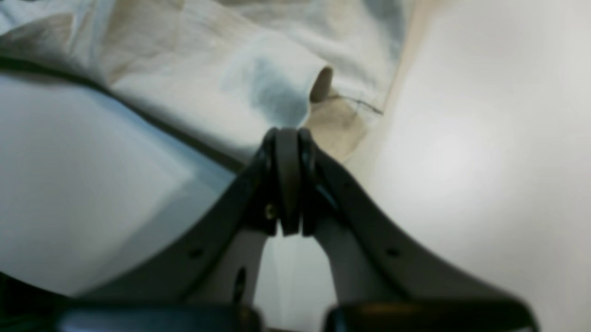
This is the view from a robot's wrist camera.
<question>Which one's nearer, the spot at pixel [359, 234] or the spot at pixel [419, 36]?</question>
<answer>The spot at pixel [359, 234].</answer>
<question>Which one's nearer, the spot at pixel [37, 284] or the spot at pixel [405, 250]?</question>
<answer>The spot at pixel [405, 250].</answer>
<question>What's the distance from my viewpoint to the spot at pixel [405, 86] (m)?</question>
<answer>0.177 metres.</answer>
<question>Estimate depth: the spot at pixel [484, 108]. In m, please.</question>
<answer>0.176 metres.</answer>
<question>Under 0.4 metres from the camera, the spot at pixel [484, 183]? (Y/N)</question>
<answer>Y.</answer>
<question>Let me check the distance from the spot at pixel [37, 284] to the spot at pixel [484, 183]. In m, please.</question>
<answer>0.291 metres.</answer>
